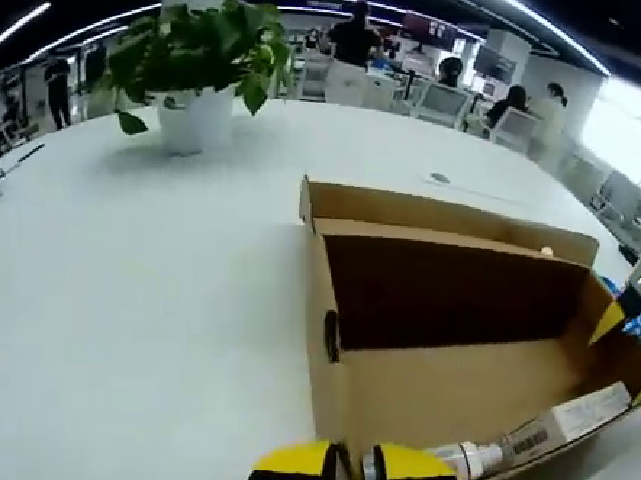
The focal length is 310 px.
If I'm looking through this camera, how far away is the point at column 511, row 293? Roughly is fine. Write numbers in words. two hundred thirty-five millimetres
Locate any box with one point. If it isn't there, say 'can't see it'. column 458, row 389
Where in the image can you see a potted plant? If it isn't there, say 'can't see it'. column 195, row 70
